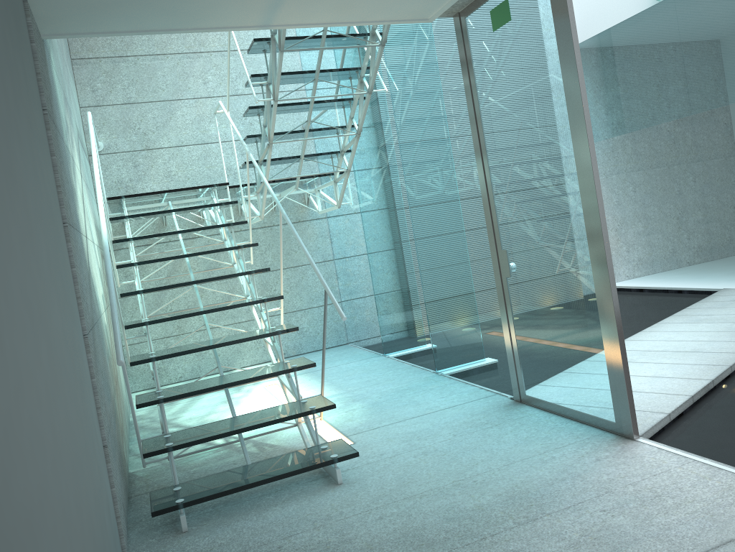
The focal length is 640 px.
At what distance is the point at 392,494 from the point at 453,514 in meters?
0.32

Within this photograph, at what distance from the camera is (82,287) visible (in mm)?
2411

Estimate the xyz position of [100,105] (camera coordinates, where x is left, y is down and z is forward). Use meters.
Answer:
(2.24, -1.25, 5.34)

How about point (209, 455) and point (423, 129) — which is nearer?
point (209, 455)

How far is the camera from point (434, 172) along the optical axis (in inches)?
150

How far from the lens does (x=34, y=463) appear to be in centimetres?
104

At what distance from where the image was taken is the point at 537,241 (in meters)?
2.97

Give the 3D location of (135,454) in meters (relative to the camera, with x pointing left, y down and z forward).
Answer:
(1.29, 1.12, 3.55)

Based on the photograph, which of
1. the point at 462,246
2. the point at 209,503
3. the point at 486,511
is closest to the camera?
the point at 486,511

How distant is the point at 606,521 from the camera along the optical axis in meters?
1.97

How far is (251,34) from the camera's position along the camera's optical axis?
5797 millimetres

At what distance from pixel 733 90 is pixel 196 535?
5.26 metres

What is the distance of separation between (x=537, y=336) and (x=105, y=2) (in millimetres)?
2358

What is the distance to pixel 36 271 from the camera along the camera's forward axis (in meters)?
1.43

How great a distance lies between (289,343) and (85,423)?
4.01 m

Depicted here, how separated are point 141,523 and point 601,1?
20.6 feet

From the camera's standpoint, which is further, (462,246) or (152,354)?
(462,246)

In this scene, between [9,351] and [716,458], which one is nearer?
[9,351]

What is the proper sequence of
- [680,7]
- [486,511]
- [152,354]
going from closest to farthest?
[486,511] < [152,354] < [680,7]

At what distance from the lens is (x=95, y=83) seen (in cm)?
533

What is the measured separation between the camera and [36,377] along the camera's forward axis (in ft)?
3.94

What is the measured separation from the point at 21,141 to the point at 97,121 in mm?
4115

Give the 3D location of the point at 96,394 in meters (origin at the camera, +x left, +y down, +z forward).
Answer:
(0.97, 0.50, 2.27)
